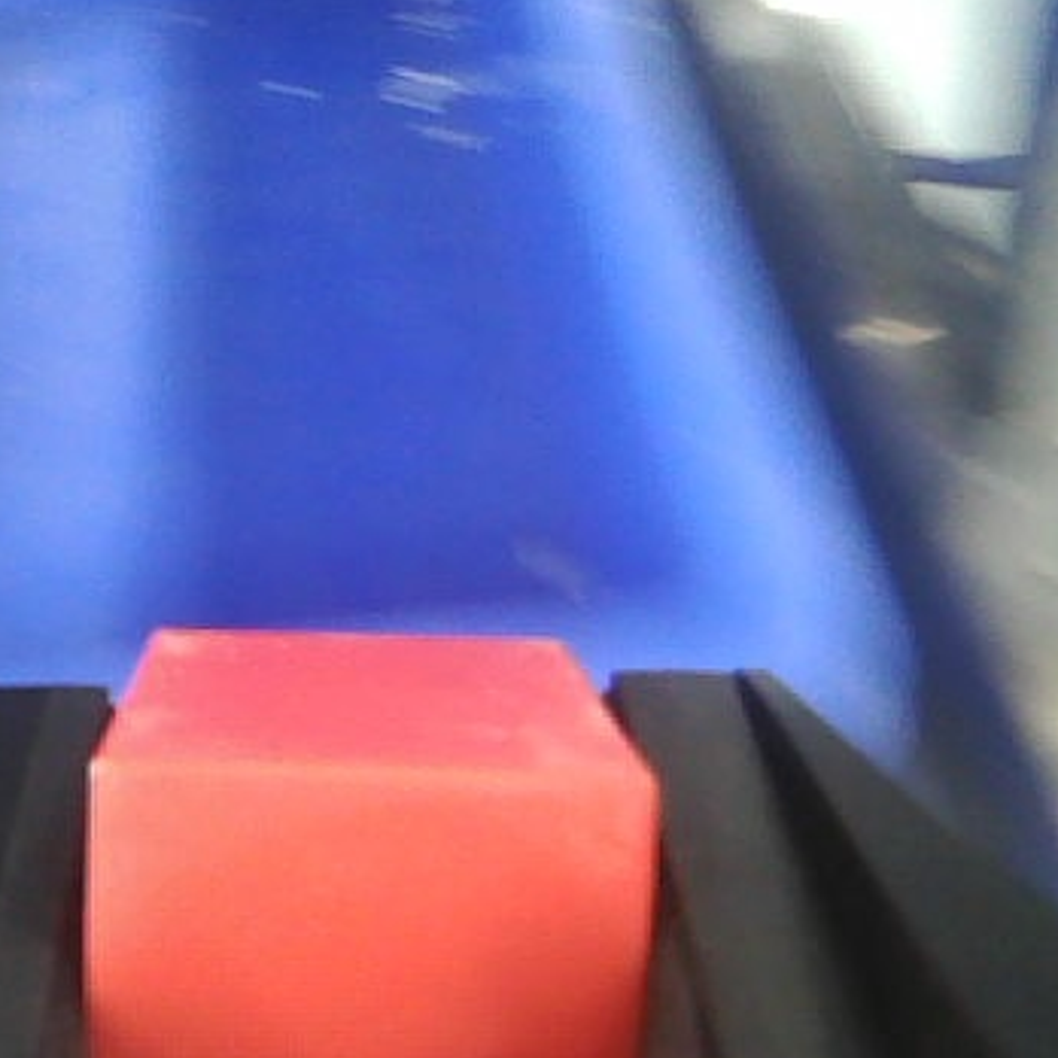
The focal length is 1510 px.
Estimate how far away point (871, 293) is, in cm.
47.8
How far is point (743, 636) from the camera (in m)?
0.243
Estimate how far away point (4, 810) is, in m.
0.095
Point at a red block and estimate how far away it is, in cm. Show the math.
Position in the image: (360, 925)
Edge pixels: (86, 893), (658, 893)
Size in pixels = 658 - 86 = 572 px
Real size ≈ 3.4 cm
Distance = focal length * real size / size in pixels = 1510 * 3.4 / 572 = 9.0 cm
